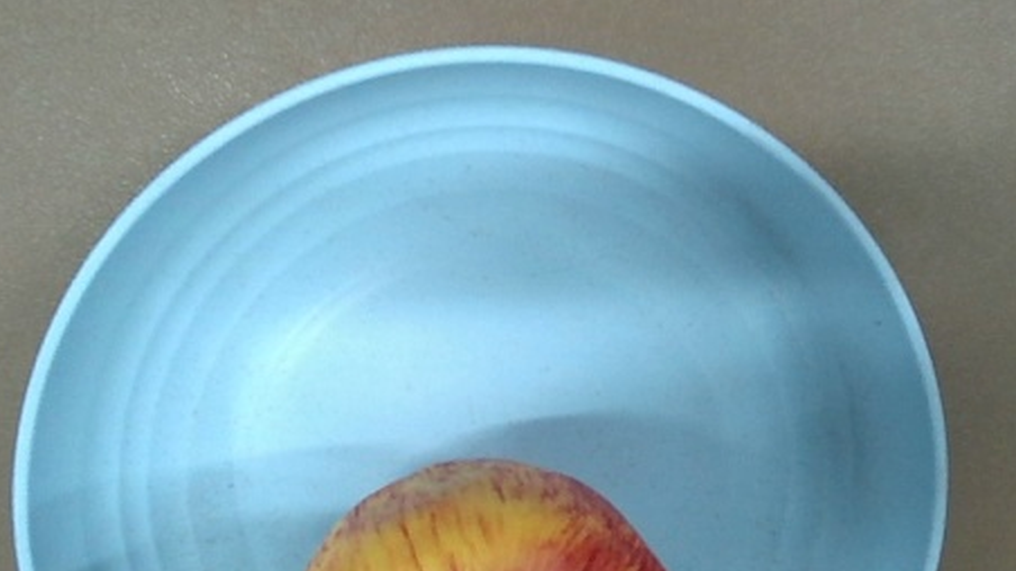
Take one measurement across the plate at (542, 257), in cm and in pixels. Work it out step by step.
Real span ≈ 18.8 cm
Opposite edges: (30, 388), (936, 388)
Apparent span = 936 - 30 = 906 px
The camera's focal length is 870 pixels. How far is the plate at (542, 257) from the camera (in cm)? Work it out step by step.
Distance = focal length × real span / apparent span = 870 × 18.8 / 906 = 18.1 cm
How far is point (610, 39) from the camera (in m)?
0.196
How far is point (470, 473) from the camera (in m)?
0.152
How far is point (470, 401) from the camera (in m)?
0.204
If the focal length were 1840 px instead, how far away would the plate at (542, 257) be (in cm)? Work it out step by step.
Distance = focal length × real span / apparent span = 1840 × 18.8 / 906 = 38.2 cm
